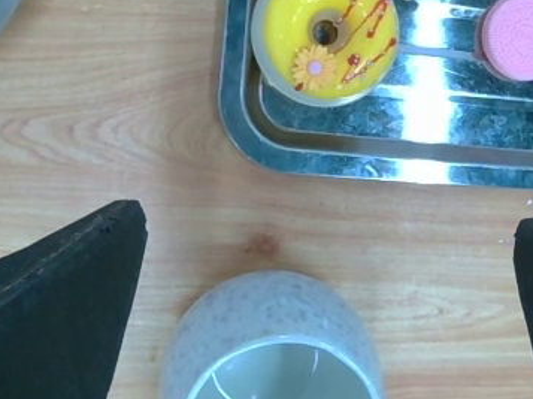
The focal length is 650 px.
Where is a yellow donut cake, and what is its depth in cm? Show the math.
Position in the image: (326, 17)
Endpoints: (251, 32), (397, 32)
Apparent size = 397 - 251 = 146 px
Physical size ≈ 6.7 cm
Distance = focal length * physical size / apparent size = 650 * 6.7 / 146 = 29.8 cm
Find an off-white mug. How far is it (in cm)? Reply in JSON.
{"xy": [273, 390], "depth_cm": 31.7}
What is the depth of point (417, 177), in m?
0.325
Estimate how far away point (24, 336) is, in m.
0.093
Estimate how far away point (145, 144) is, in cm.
31.0
